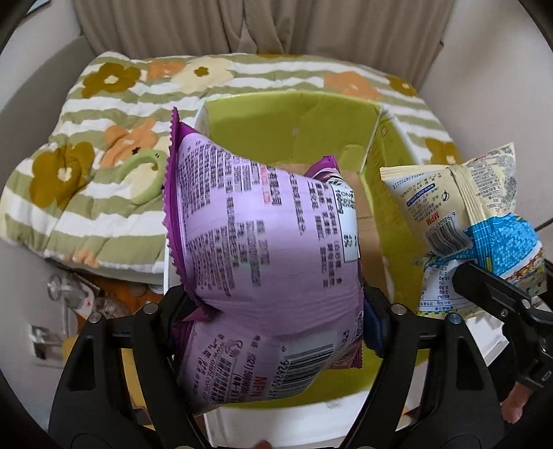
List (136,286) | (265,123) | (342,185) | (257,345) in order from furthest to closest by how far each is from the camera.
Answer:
1. (136,286)
2. (265,123)
3. (342,185)
4. (257,345)

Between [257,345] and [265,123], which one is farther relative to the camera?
[265,123]

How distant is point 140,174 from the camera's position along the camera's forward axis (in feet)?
1.701

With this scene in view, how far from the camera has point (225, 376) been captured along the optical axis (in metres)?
0.061

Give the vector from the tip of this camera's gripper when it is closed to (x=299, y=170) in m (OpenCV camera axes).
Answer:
(0.036, -0.098, 0.193)

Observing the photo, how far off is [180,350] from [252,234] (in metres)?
0.064

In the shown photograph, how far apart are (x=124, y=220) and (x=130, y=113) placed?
477 millimetres

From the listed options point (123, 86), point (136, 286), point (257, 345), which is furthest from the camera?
point (136, 286)

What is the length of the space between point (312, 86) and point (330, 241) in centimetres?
90.6

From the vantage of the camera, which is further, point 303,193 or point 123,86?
point 123,86

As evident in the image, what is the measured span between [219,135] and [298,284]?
24.4 centimetres

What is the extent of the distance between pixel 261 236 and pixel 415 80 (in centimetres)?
159.8

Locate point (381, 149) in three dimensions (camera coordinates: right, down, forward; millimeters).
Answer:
(151, -90, 271)

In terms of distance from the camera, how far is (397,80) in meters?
0.945

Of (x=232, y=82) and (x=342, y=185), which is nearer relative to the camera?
(x=342, y=185)

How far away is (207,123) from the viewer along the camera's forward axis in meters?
0.234

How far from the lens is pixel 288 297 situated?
6.3cm

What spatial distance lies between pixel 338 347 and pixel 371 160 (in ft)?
0.968

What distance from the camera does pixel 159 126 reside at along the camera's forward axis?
61.4cm

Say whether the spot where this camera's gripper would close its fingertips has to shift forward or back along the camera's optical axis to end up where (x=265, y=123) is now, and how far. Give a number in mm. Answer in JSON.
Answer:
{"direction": "forward", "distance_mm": 136}

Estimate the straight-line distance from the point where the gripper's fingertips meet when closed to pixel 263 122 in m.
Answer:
0.205

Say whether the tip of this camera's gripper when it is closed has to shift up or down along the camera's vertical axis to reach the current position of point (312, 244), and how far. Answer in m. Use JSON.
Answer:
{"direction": "up", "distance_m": 0.024}

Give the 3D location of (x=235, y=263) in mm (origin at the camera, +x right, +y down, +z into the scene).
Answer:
(-13, 16, 63)

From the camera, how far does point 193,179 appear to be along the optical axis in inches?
3.01

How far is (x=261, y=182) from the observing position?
2.75 inches

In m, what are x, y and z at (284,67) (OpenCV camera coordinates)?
(0.038, -0.678, 0.834)

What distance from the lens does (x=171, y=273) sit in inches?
5.50
